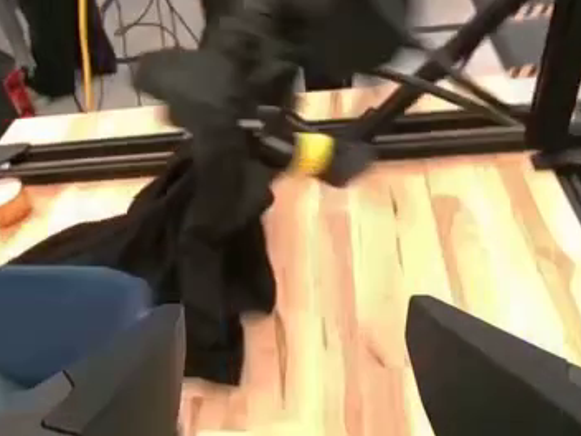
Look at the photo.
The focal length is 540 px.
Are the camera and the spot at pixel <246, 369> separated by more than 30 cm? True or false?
True.
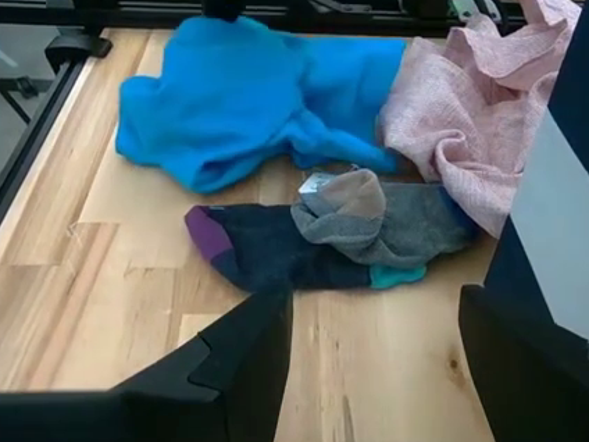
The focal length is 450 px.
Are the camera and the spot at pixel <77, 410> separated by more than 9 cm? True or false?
False.
